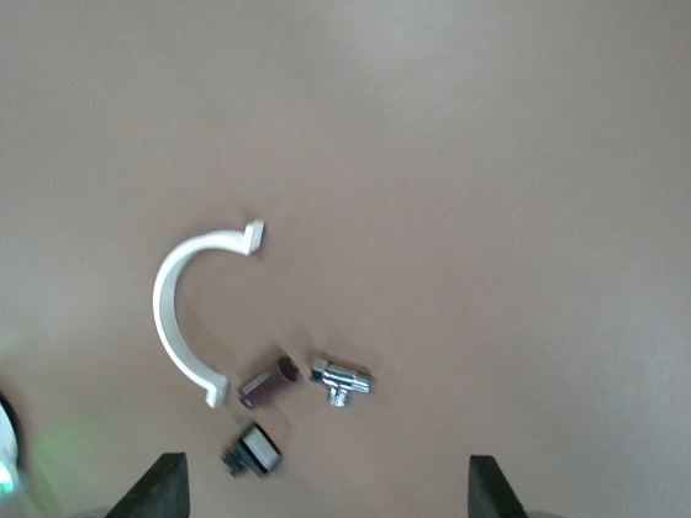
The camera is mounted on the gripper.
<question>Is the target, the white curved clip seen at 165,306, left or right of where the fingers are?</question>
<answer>Left.</answer>
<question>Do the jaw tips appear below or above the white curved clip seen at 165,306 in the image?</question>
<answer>Below.</answer>
